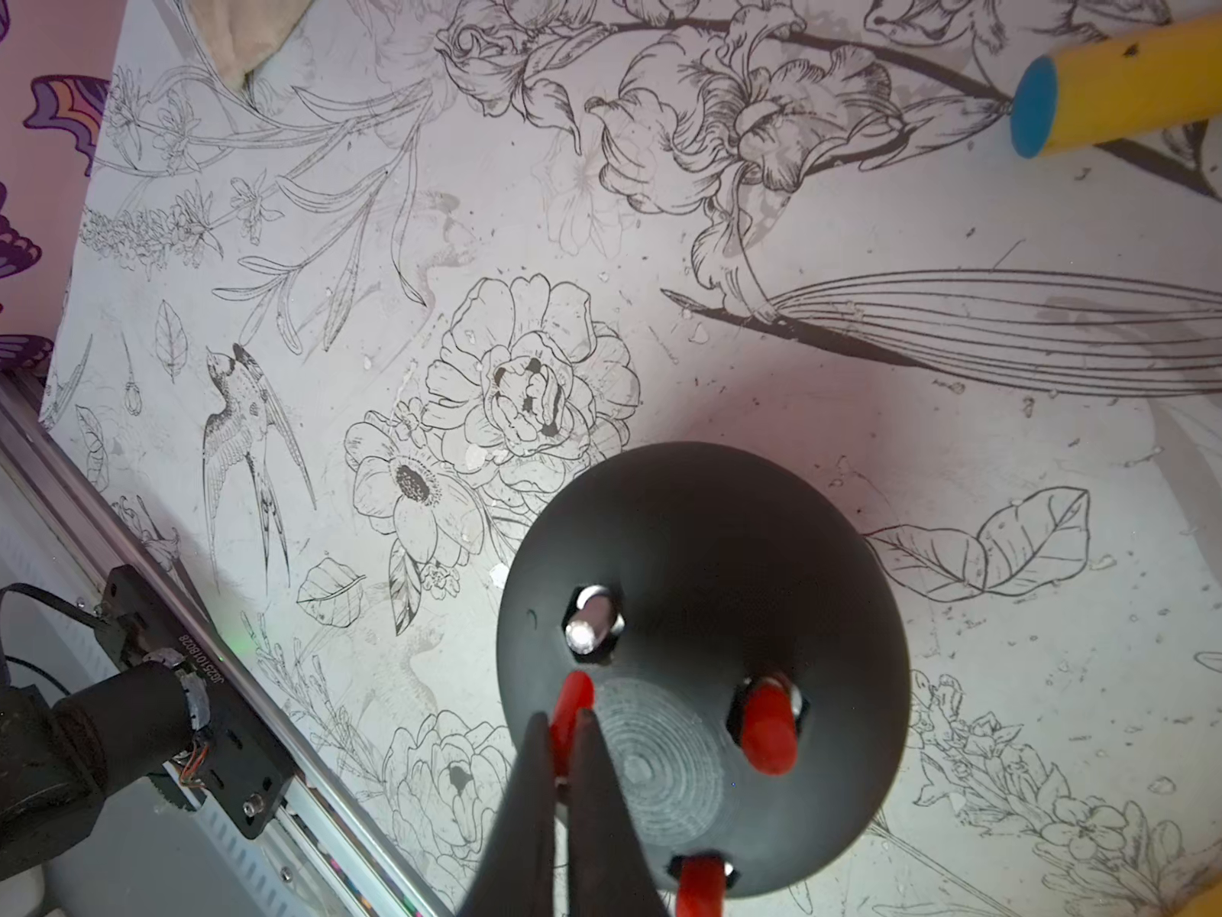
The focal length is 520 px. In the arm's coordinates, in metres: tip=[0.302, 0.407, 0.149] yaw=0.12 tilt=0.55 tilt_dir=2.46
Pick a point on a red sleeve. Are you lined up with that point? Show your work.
Red sleeve: at (570, 702)
Going straight down, the gripper lands at: (598, 687)
Error right in the image: about 0.001 m
Error up in the image: about 0.006 m (as if seen from straight overhead; perspective puts the point's pixel below the landing spot)
Image right, in the arm's axes = (cos(yaw), sin(yaw)) = (cos(0.12), sin(0.12)) = (0.993, 0.120)
Image up, in the arm's axes = (-sin(yaw), cos(yaw)) = (-0.120, 0.993)
Move = error right * image right + error up * image up = 0.001 * (0.993, 0.120) + 0.006 * (-0.120, 0.993) = (0.000, 0.006) m
New position = tip + move = (0.302, 0.407) + (0.000, 0.006) = (0.302, 0.413) m
Length of the move = sqrt(0.000^2 + 0.006^2) = 0.006 m
Lined up (within 0.02 m)? 0.006 < 0.02, so yes
